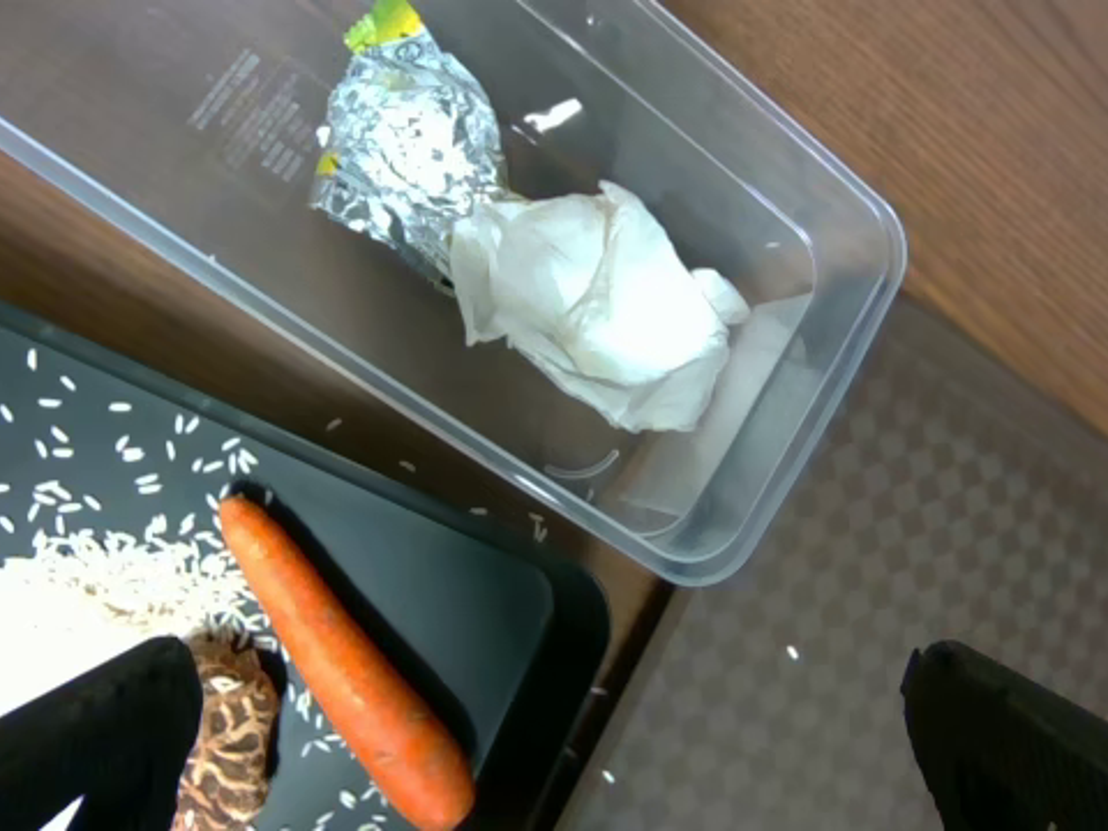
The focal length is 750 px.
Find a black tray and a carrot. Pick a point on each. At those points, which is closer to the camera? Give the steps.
Black tray: at (412, 552), depth ≈ 28.1 cm
Carrot: at (407, 751), depth ≈ 25.2 cm
Comparison: 25.2 < 28.1
Closer to the camera: carrot
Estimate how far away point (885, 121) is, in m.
0.35
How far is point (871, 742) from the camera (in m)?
0.33
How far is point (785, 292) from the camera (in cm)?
26.9
